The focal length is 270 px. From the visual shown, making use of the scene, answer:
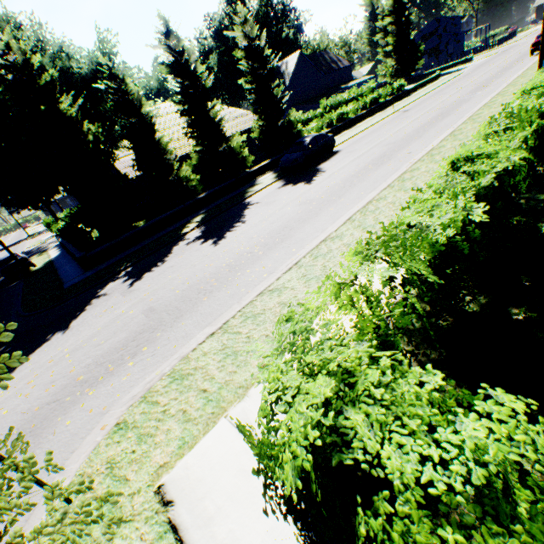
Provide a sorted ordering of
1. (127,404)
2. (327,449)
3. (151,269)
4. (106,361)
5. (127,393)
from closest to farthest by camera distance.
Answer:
1. (327,449)
2. (127,404)
3. (127,393)
4. (106,361)
5. (151,269)

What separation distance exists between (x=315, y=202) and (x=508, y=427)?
10.9 meters

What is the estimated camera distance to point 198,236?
13.4 meters

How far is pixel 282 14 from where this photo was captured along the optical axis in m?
57.5

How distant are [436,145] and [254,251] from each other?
388 inches

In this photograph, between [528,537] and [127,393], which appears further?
[127,393]

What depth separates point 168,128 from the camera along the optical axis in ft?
73.6

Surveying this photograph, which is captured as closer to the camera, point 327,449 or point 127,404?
point 327,449

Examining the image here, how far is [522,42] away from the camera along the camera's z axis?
43.3m

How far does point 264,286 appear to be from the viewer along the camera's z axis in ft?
23.2

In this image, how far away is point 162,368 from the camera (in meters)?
5.84

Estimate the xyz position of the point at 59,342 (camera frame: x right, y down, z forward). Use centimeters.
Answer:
(-676, 223, 863)

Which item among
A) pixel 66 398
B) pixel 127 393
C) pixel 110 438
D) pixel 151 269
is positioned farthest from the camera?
pixel 151 269

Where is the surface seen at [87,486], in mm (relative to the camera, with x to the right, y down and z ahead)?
(-933, 1083, 1373)

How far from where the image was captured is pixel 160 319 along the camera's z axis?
25.3 ft

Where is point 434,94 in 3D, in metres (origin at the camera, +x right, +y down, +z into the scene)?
(16.43, -17.89, 27.45)

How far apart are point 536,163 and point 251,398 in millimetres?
8545

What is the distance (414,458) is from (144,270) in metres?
12.1

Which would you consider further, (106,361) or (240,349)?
(106,361)

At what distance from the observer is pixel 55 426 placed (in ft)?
17.8

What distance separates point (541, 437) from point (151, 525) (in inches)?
159

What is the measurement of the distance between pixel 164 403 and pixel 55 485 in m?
3.81

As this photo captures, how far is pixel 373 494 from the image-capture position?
290 cm
